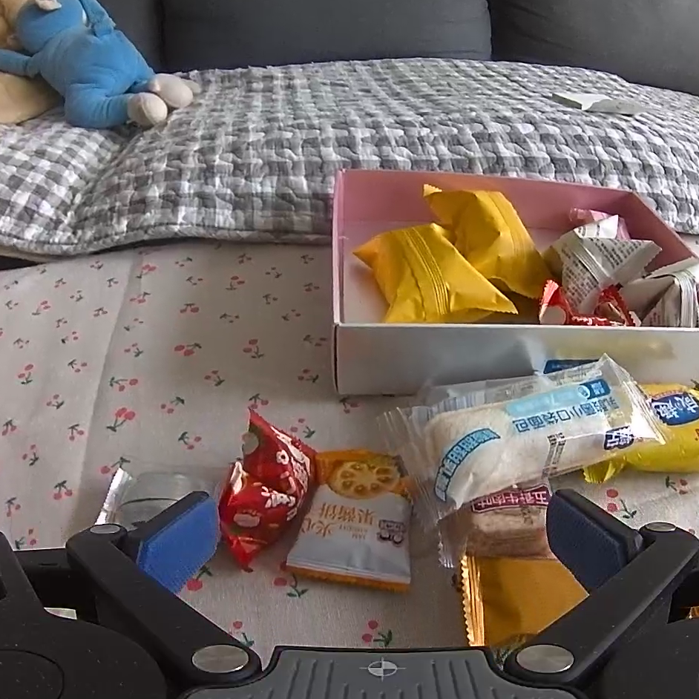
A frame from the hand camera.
1. Of the gold wrapper and the checked quilt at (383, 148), which one is farther from the camera? Reply in plain English.
I'd go with the checked quilt.
2. How far off is the blue plush toy at (85, 58) from the orange-white pack at (357, 529)? Reply in plain English.
It comes to 0.694 meters.
3. What's the spatial distance between the checked quilt and the yellow pack at (680, 441)? Reply in plain English.
0.343 meters
4. Estimate the camera's range to the white-blue bread pack at (532, 444). Reply in plain English.
The depth is 0.213 meters.
5. What's the white-blue bread pack at (532, 444)'s width? Reply in plain English.
About 0.045 meters.
